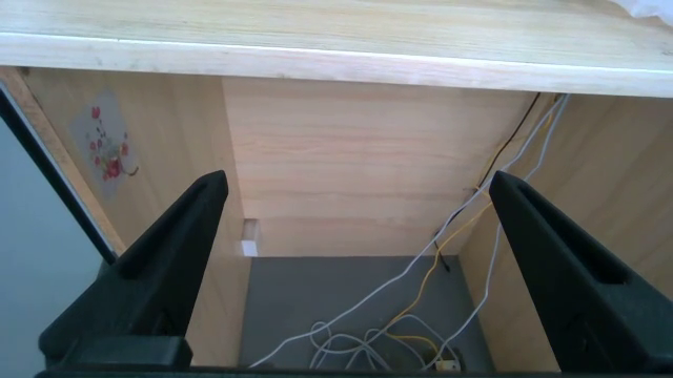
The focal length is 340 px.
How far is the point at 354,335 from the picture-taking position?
1.03 metres

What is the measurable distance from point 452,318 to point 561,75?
1029mm

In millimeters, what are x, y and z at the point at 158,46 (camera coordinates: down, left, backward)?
(-79, 89, -176)

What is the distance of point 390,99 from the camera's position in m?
0.76

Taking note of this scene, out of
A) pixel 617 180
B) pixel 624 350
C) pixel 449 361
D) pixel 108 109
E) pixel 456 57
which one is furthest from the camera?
pixel 449 361

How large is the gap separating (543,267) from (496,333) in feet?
3.50

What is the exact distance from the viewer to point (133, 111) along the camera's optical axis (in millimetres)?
352

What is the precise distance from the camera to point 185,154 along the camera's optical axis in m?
0.52

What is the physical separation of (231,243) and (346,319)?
0.43 meters

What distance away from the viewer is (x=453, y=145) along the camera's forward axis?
86.5cm

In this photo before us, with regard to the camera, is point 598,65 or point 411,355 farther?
point 411,355

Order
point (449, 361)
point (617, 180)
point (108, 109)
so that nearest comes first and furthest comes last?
point (108, 109) → point (617, 180) → point (449, 361)

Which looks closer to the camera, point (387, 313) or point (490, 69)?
point (490, 69)

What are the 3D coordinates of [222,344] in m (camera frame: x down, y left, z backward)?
(0.329, 0.250, -0.795)

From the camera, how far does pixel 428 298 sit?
3.667 ft

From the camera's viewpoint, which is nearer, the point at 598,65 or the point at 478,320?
the point at 598,65

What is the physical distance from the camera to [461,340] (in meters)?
1.05

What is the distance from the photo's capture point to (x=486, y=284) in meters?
1.06

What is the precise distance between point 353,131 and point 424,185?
0.28 metres

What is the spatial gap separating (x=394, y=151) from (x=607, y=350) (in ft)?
2.66

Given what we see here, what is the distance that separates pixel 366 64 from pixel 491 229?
3.160 ft

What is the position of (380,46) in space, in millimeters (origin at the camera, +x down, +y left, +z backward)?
(-83, -26, -185)

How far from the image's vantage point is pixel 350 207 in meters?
1.01
